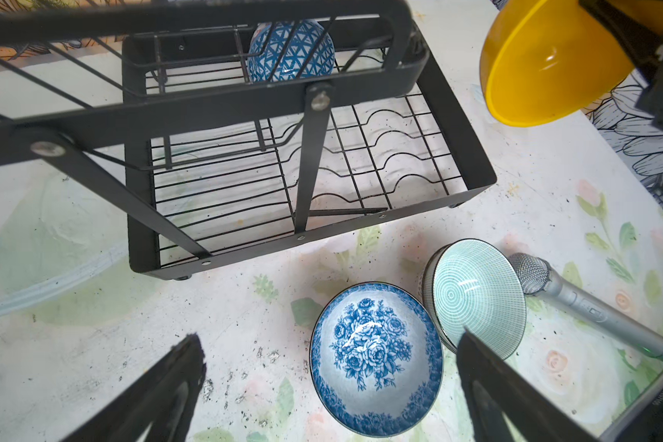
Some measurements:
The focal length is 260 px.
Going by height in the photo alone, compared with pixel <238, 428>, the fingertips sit higher.
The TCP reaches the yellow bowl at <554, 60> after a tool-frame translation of 7.2 in to the right, 3.6 in up and 6.7 in forward.
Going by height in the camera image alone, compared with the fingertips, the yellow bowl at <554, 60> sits higher.
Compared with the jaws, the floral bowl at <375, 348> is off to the right.
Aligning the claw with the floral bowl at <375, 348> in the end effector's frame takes 1.9 in to the right and 6.5 in down.
